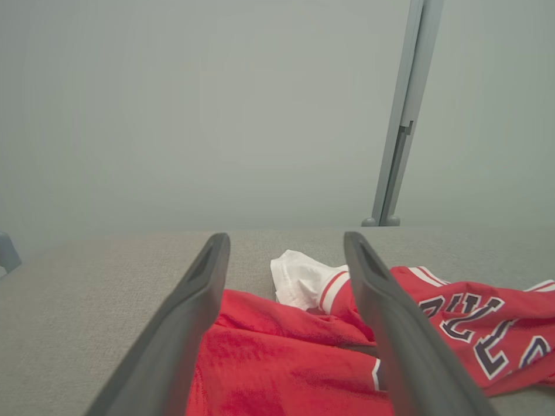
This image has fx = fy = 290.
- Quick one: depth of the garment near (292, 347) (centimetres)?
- It's roughly 20.8 cm from the lens.
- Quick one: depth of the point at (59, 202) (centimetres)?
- It's roughly 69.5 cm from the lens.
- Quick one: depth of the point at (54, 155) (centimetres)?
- It's roughly 64.9 cm from the lens.
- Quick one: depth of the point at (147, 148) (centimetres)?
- It's roughly 66.4 cm from the lens.
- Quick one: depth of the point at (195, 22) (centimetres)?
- It's roughly 57.4 cm from the lens.
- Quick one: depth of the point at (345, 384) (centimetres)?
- It's roughly 19.4 cm from the lens.
